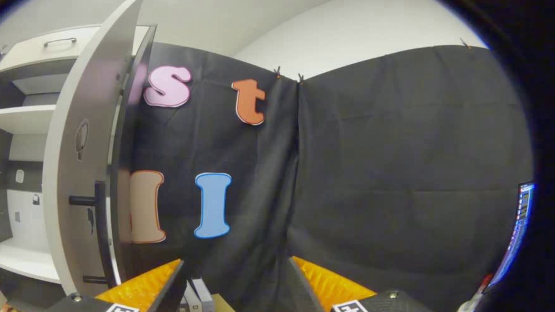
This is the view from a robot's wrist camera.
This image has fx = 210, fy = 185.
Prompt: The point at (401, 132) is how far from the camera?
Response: It's about 25.1 inches away.

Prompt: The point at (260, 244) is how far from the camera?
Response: It's about 34.2 inches away.

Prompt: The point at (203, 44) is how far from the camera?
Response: It's about 76.2 inches away.

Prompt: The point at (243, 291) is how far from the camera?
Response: It's about 31.4 inches away.

